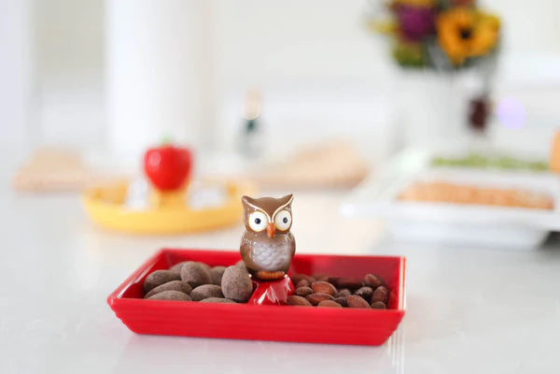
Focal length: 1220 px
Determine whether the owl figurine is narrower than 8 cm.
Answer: Yep
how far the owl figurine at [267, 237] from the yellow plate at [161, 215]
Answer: Approx. 31.0 cm
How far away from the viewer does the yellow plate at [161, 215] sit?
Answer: Approx. 111.2 cm
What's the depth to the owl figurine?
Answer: Approx. 81.8 cm
